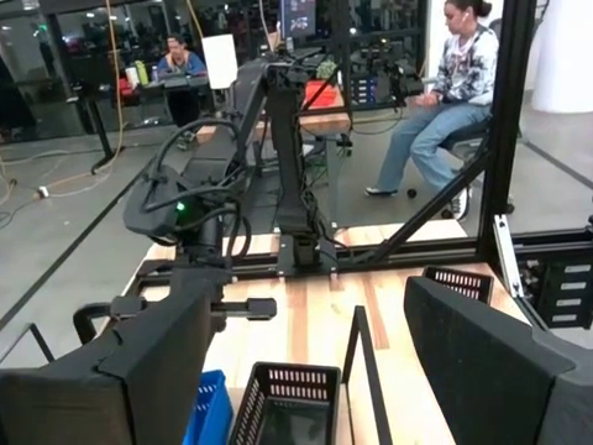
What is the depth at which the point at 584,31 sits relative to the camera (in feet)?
12.705

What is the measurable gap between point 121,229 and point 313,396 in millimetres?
2830

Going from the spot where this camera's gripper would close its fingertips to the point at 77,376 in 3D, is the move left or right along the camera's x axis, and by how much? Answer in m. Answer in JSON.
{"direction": "left", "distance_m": 0.034}

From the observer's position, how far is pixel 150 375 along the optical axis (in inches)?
2.58

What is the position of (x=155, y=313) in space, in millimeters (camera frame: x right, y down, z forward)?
(-29, 19, 80)

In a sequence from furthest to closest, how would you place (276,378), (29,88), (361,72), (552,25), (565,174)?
(29,88), (552,25), (565,174), (361,72), (276,378)

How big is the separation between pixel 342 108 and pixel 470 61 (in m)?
0.748

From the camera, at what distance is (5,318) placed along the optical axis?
7.002ft

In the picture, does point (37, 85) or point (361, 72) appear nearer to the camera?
point (361, 72)

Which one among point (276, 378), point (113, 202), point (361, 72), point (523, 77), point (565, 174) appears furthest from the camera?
point (113, 202)

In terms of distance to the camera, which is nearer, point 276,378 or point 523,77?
point 276,378

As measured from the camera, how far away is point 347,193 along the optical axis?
3.073 meters

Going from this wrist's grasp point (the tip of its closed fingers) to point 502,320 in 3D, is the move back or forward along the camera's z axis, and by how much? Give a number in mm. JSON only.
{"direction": "back", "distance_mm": 30}

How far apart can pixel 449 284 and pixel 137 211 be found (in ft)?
1.873

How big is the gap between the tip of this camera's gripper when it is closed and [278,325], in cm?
63.0

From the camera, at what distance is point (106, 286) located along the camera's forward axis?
7.659 ft

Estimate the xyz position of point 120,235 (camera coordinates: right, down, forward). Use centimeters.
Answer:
(-131.9, 9.7, 290.8)

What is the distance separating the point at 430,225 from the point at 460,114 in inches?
60.60

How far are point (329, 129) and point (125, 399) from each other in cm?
198.5

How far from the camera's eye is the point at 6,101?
4504mm

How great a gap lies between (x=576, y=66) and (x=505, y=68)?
14.067 ft

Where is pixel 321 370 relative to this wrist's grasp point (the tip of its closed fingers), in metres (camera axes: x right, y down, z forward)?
(0.028, 0.165, 0.393)

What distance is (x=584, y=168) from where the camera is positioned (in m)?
3.140

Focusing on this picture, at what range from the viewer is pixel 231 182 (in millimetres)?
476

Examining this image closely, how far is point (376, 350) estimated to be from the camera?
2.131 feet

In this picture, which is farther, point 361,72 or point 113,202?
point 113,202

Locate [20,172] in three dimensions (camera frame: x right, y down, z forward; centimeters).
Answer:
(-323.8, -58.8, 445.5)
